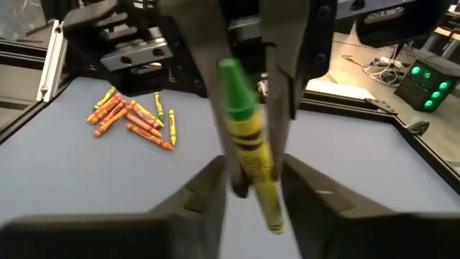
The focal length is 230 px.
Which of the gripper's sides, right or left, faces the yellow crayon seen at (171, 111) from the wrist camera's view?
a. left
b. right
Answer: a
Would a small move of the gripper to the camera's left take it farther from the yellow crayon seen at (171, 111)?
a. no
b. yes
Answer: a
